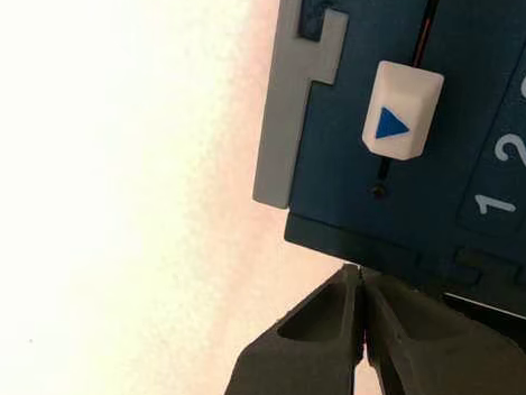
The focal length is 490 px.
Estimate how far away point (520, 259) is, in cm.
11.4
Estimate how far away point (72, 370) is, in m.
0.347
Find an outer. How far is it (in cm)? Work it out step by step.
Pixel: (403, 109)
Edge pixels: (389, 158), (412, 67)
Span in pixels = √((412 − 389)² + (158 − 67)²) = 94 px
Physical span ≈ 1.8 cm
Distance = focal length × physical span / span in pixels = 490 × 1.8 / 94 = 9.4 cm
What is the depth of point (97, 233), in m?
0.274
